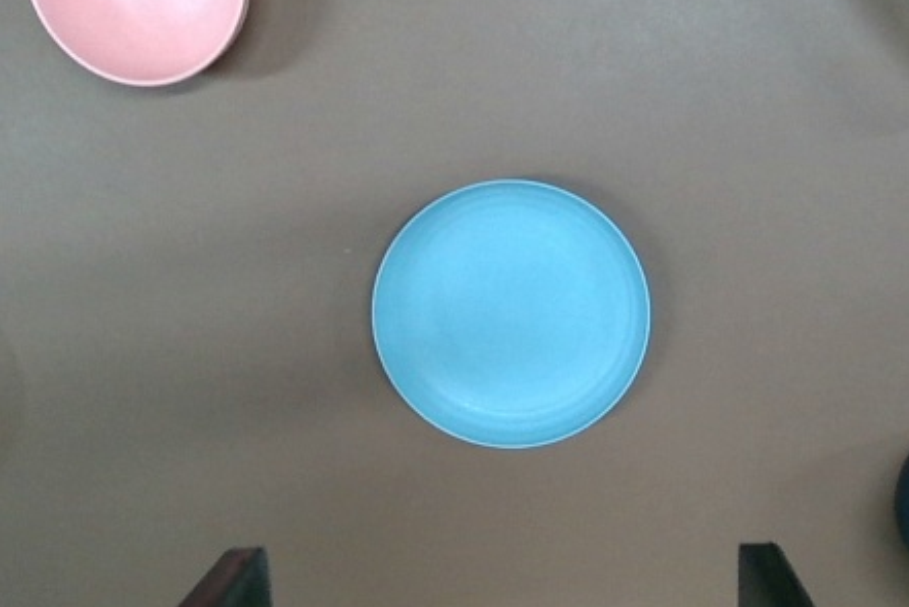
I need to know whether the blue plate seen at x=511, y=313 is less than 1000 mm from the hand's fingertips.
yep

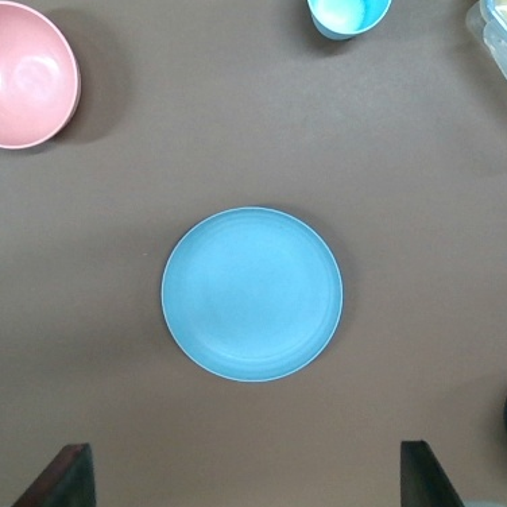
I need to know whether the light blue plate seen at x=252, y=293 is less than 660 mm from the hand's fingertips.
yep

